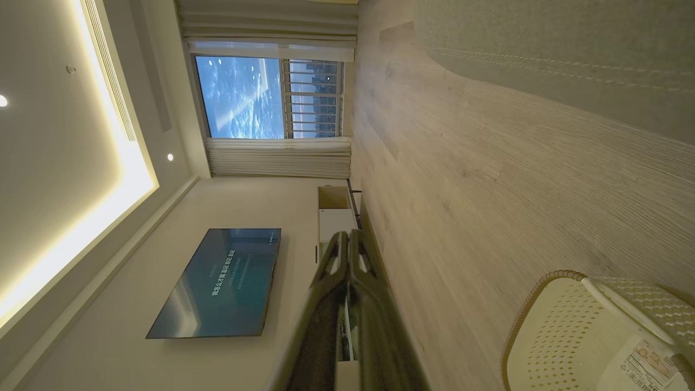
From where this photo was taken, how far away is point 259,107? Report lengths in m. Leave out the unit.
3.82
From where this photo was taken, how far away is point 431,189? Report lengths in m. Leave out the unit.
1.17
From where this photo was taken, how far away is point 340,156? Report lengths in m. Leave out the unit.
3.72
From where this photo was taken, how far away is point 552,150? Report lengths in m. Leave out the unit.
0.55
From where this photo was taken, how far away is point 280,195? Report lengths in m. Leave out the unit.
3.39
